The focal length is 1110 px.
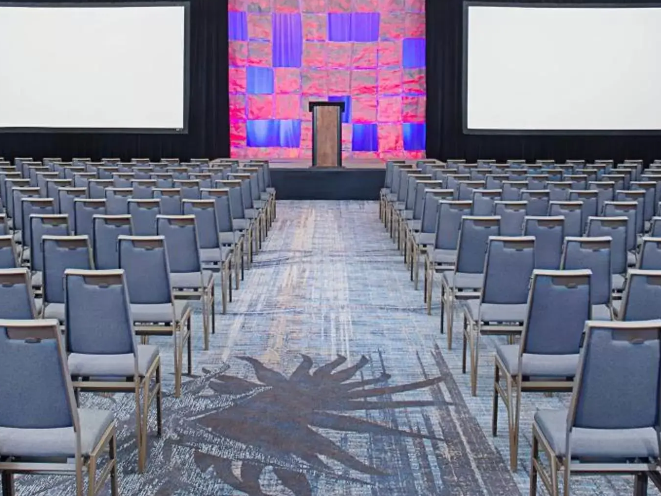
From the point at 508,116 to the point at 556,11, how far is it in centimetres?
210

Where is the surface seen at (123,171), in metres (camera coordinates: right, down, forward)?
(-2.68, -0.99, 14.48)

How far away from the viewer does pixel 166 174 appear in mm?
14327

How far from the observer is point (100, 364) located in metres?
5.02

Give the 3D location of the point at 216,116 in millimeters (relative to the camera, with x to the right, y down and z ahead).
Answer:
(-2257, -2589, 22104)

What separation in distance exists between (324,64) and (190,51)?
4.01 meters

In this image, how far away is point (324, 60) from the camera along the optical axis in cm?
2433

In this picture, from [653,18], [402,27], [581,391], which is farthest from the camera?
[402,27]

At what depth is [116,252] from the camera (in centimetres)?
728

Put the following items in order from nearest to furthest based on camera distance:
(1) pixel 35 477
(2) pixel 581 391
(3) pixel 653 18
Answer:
(2) pixel 581 391
(1) pixel 35 477
(3) pixel 653 18

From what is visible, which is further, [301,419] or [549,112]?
[549,112]

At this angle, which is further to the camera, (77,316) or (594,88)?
(594,88)

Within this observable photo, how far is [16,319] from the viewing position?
4.30 m

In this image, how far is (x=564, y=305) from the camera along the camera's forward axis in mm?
5119

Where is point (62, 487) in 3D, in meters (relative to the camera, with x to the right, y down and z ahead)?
(-1.14, 1.02, 4.68)

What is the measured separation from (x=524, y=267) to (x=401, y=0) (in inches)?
736

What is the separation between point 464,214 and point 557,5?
13825 millimetres

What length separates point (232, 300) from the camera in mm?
9364

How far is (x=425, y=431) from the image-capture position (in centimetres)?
555

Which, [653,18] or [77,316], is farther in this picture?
[653,18]

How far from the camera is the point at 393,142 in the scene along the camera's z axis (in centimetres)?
2443

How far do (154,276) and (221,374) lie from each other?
771mm

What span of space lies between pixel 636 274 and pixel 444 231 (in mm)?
3931
